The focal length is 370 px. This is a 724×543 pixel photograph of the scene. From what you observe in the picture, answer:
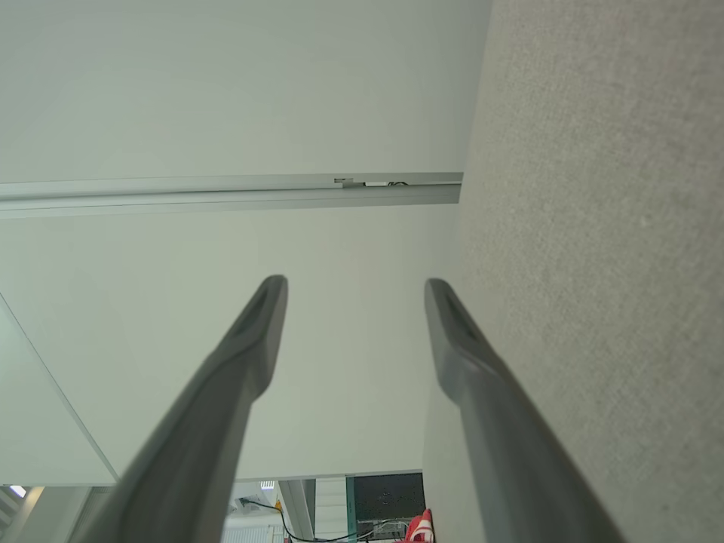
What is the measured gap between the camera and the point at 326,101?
607 millimetres

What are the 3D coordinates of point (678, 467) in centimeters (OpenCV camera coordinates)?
(11.9, 7.4, 13.4)

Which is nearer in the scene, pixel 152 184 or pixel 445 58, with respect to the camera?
pixel 445 58

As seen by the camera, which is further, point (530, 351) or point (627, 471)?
point (530, 351)

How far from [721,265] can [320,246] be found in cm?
68.2

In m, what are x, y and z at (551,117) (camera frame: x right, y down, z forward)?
(0.105, -0.086, 0.202)

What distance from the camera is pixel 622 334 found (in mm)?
157

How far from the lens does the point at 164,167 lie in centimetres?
66.9

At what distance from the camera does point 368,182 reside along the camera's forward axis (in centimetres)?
69.9

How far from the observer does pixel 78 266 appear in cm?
77.6

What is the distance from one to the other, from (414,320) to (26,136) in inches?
33.22

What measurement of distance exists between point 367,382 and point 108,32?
0.911 metres

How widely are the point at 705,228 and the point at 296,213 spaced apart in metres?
0.659

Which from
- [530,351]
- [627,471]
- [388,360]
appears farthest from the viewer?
[388,360]

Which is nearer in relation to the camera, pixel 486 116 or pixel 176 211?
pixel 486 116

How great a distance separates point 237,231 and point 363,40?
41.9 centimetres

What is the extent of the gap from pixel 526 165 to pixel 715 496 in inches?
7.33

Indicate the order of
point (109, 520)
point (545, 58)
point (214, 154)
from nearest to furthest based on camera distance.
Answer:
point (109, 520) → point (545, 58) → point (214, 154)

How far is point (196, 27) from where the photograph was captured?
546 mm

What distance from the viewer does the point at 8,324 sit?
851 mm

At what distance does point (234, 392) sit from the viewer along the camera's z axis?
0.241 feet

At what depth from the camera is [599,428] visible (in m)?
0.174

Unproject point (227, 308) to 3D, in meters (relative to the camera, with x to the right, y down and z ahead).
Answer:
(-0.311, 0.084, 0.849)
